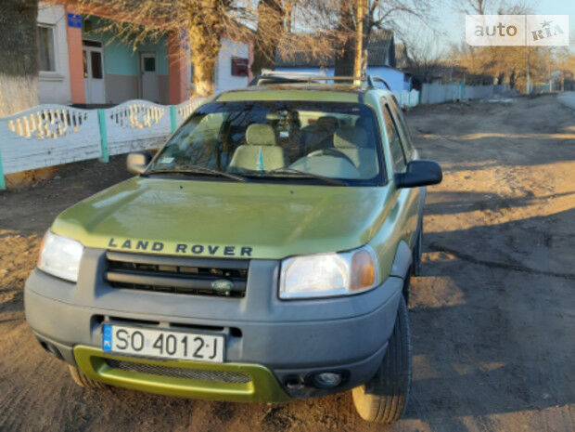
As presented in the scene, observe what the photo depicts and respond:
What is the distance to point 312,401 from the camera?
3.05m

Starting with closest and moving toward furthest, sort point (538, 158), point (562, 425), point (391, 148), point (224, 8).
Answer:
point (562, 425) → point (391, 148) → point (224, 8) → point (538, 158)

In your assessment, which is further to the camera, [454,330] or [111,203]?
[454,330]

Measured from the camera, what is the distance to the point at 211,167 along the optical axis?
3.51 metres

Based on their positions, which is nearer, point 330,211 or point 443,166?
point 330,211

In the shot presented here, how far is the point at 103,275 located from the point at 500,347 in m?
2.80

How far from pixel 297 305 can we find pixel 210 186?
3.86 feet

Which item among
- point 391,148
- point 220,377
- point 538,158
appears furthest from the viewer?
point 538,158

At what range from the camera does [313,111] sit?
3768mm

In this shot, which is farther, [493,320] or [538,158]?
[538,158]

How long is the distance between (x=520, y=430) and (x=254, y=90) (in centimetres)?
294

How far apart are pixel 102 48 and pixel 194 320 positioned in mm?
19023

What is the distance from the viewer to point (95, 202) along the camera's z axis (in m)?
3.02

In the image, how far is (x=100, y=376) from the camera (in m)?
2.48

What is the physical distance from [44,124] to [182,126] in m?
5.63

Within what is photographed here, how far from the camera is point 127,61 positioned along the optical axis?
20578mm

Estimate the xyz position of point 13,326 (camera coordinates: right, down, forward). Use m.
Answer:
(-2.04, 0.82, 3.91)

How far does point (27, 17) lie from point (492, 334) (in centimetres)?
868

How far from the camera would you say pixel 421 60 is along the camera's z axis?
165 ft

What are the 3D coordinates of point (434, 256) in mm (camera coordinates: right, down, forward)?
(1613, 448, 5754)

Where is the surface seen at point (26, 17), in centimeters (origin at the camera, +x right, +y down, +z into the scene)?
(-435, -330, 873)

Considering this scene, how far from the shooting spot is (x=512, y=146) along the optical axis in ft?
50.1

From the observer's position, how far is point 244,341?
2.24 m
